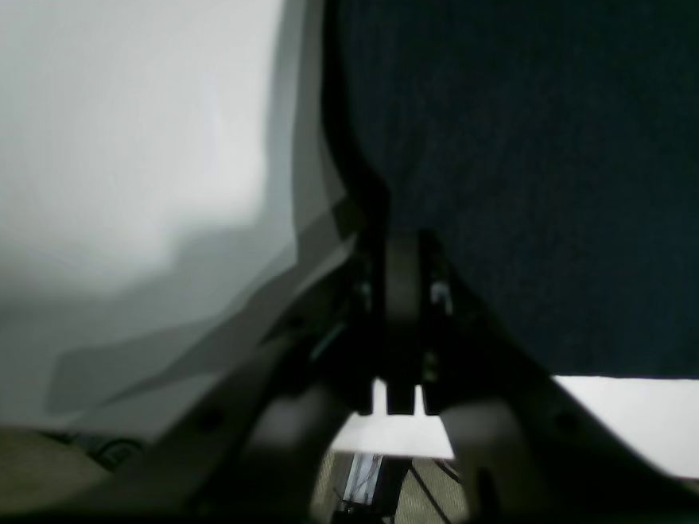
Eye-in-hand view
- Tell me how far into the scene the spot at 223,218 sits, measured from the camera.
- 11.8 centimeters
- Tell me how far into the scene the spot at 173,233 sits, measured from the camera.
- 11.4 centimeters
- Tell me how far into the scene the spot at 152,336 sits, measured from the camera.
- 11.3 centimeters
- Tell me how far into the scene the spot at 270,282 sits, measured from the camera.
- 12.2 centimeters
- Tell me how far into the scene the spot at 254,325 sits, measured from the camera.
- 12.0 centimeters
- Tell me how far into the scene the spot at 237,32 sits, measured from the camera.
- 12.3 centimeters
